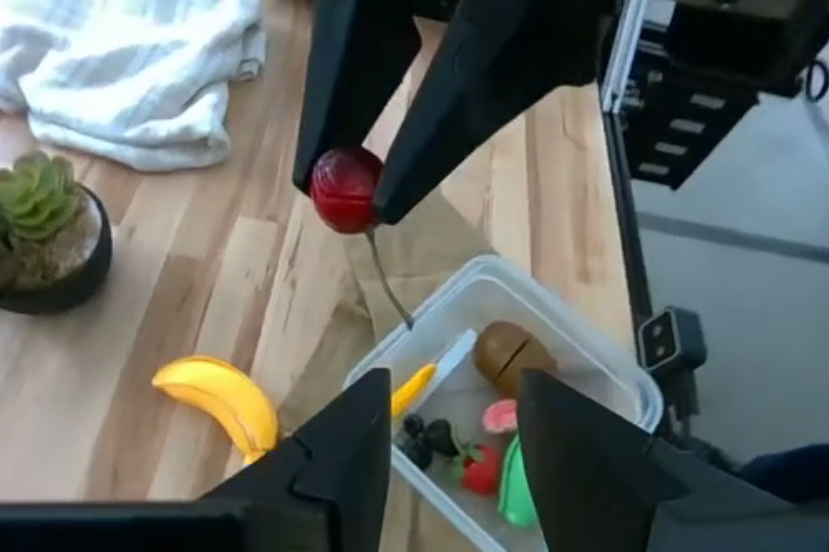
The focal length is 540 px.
[request] How much left-right adjustment before the fingers are lined up with the yellow banana at (x=199, y=380)? In mm, please.
[reply] 156 mm left
[request] How far should you strafe to line up with the small red cherry-like toy fruit at (x=347, y=173)? In mm, please.
[reply] 28 mm left
[request] How far from the camera would you say the yellow banana at (x=199, y=380) is? In mm, please.
[reply] 361 mm
[request] What left-right and up-down translation of the end effector aligns it with the red strawberry at (x=483, y=463), leaving depth alone? In mm, please.
[reply] 37 mm right, 177 mm down
[request] Identify whether the end effector should move up or down in the wrist image to point at the small red cherry-like toy fruit at (x=347, y=173).
[reply] Up
[request] If the end effector travels 420 mm straight along where it's pointed, does it stop short of the red strawberry at (x=483, y=463)? (Y/N)
[reply] N
